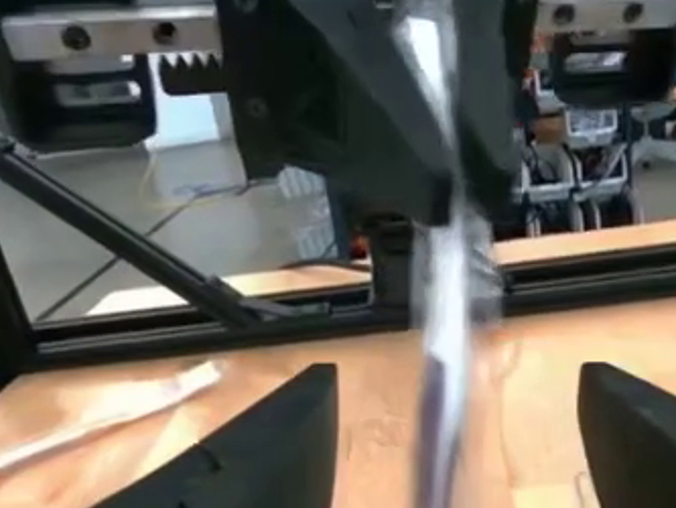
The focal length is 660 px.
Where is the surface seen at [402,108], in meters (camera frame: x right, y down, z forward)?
(0.011, -0.025, 0.113)

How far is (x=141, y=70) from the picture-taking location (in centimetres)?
18.0

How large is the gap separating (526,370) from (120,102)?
1.155ft

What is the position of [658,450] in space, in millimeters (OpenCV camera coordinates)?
(39, 24, 76)

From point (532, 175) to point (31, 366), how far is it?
5.799 ft

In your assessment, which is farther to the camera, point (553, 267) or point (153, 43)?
point (553, 267)

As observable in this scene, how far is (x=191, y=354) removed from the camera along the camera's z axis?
22.81 inches

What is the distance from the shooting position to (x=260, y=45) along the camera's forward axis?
0.495ft

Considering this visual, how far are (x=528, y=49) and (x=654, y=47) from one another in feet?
0.173

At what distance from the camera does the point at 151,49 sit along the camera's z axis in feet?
0.541

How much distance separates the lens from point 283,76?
0.154 m

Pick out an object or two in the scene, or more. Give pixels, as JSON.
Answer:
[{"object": "wrapped toothbrush", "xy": [443, 336]}]

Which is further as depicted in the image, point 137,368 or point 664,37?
point 137,368

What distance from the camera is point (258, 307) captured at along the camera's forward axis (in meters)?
0.573

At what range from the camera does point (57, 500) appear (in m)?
0.417

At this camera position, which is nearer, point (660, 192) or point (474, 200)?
point (474, 200)

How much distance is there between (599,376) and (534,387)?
1.166 feet

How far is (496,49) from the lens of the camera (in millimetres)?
127
